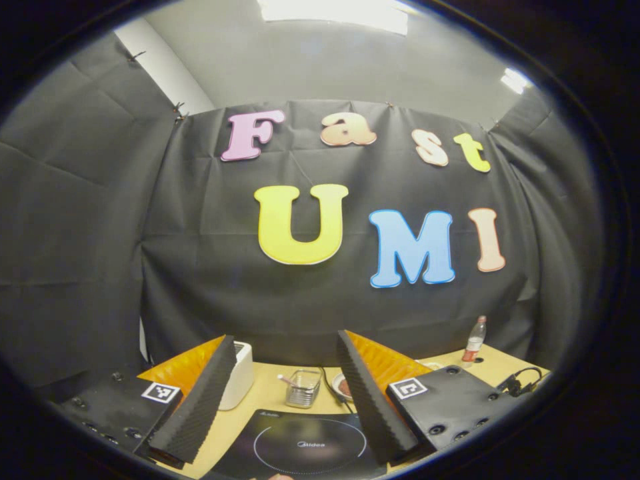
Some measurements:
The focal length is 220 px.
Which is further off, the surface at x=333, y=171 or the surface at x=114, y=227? the surface at x=333, y=171
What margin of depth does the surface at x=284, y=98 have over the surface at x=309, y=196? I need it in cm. ~125.4 cm
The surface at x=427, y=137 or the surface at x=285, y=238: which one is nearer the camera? the surface at x=285, y=238
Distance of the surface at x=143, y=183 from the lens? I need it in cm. ~67.3 cm
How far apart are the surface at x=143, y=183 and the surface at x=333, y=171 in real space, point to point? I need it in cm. ~84.9 cm
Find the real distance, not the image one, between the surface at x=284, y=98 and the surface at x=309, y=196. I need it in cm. ~222.3 cm
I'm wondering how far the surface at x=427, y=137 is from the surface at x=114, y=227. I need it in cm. ~153.5 cm
